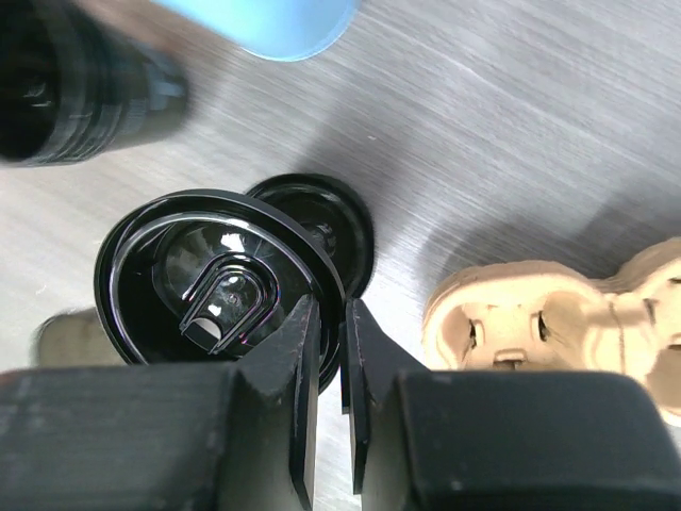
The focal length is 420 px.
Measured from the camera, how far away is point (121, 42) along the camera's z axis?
0.224m

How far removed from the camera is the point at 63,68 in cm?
18.4

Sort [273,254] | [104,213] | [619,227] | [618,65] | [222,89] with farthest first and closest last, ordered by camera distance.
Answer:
[104,213]
[222,89]
[619,227]
[618,65]
[273,254]

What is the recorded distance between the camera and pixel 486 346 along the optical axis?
0.951 feet

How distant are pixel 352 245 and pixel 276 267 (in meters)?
0.108

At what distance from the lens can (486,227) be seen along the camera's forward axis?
29.0 cm

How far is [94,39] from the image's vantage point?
0.653 feet

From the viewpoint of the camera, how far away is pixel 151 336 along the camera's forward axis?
15.6 centimetres

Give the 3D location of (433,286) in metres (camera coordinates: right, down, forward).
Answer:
(0.068, 0.024, 0.309)

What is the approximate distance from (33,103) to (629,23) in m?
0.324

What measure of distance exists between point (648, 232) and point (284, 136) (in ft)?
0.836

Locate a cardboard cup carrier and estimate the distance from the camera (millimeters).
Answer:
[553,320], 265 millimeters

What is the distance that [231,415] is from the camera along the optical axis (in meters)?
0.041

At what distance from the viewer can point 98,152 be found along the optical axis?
9.18 inches

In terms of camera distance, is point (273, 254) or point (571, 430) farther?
point (273, 254)

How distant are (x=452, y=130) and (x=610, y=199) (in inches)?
4.43

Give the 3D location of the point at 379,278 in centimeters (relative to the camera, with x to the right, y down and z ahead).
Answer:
(2.8, 1.8, 31.5)

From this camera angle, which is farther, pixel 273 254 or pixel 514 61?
pixel 514 61

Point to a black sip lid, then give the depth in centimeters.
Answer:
(218,281), 15.5 centimeters
